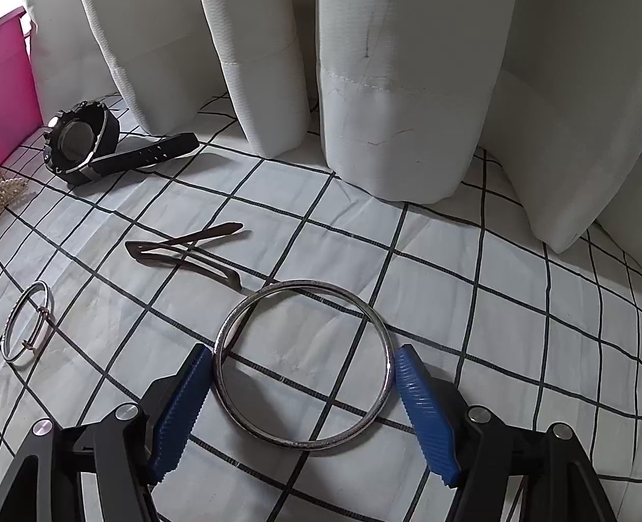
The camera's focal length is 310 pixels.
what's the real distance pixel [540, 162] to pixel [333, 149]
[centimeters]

12.7 cm

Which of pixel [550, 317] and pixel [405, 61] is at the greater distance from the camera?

pixel [550, 317]

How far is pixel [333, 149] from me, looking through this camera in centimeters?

16.6 cm

